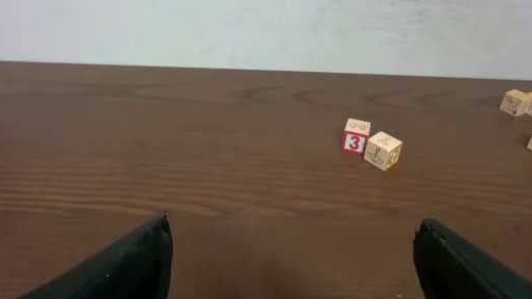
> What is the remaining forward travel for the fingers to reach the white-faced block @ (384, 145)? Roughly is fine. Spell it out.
Two hundred fifty-seven millimetres
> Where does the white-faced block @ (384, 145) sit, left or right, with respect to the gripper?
Right
